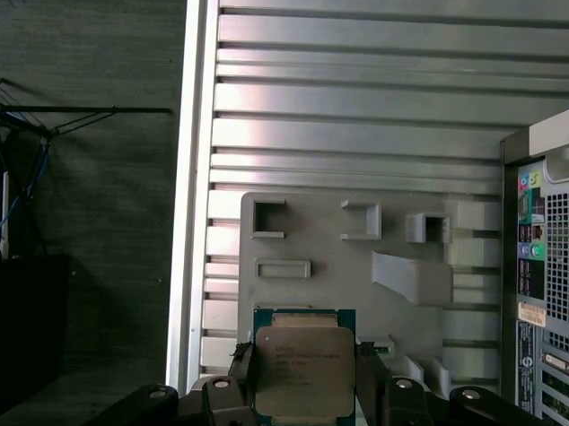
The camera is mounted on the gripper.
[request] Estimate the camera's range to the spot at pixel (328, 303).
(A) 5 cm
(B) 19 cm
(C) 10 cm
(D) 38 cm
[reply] (D)
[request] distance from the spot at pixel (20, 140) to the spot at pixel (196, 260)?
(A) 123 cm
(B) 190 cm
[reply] (A)
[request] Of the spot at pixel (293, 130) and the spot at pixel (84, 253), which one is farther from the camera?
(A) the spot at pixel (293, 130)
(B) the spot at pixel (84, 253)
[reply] (B)
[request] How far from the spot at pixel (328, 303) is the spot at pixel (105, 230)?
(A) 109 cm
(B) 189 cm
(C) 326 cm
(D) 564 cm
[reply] (A)
